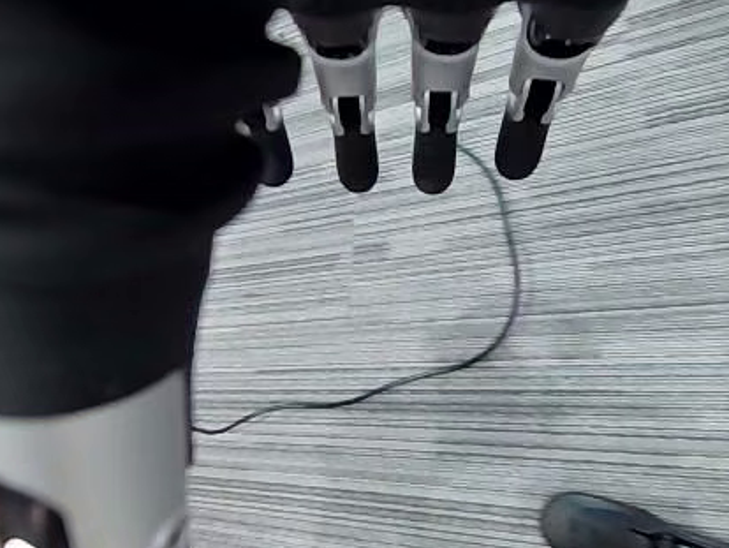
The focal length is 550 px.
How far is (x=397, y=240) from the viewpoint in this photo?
677 mm

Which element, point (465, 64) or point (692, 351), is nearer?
point (465, 64)

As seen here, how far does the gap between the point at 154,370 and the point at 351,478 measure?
1.935ft

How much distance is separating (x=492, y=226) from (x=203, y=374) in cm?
43.4

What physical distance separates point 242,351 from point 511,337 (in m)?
0.362

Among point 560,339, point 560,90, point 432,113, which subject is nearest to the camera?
point 560,90

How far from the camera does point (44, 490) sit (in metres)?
0.067

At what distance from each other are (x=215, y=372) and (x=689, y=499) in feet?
1.881

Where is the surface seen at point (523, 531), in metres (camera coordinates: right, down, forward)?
(0.154, 0.249, 0.512)

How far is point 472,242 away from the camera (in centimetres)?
62.6

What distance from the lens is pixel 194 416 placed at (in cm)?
75.2

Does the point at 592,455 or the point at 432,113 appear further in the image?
the point at 592,455

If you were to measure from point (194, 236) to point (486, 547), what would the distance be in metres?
0.553

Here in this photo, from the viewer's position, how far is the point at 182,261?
65mm

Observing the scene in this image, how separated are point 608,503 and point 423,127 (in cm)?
43.8

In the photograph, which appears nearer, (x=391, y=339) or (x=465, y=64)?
(x=465, y=64)

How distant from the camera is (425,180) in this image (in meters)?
0.199

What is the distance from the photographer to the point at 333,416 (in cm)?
64.9

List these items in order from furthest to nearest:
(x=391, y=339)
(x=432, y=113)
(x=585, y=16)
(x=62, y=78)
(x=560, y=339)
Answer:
(x=391, y=339)
(x=560, y=339)
(x=432, y=113)
(x=585, y=16)
(x=62, y=78)

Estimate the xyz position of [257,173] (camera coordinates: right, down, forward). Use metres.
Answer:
(-0.013, -0.013, 0.072)

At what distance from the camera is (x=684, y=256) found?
50.5 cm

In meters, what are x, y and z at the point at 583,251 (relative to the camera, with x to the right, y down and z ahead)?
(0.230, -0.024, 0.557)

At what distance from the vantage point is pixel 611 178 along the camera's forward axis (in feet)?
1.845
